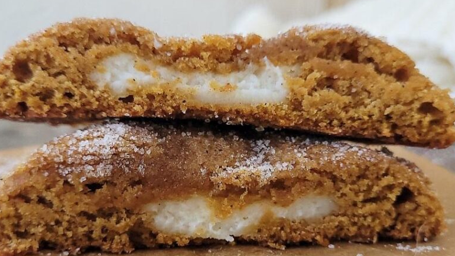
Input: Whats the length of the white filling at [195, 82]
In centimetres, please.
Output: 3.2 centimeters
Input: depth from camera for the stacked cookie at [210, 139]
In centimetres, please.
Output: 13.3 centimeters
Input: How much distance separates the camera from the white filling at [195, 82] in centimetres?
Output: 12.9 centimeters
Input: From the white filling at [195, 82], how far is the stacked cookie at [210, 139] in centimetres?
Output: 1.0 centimeters
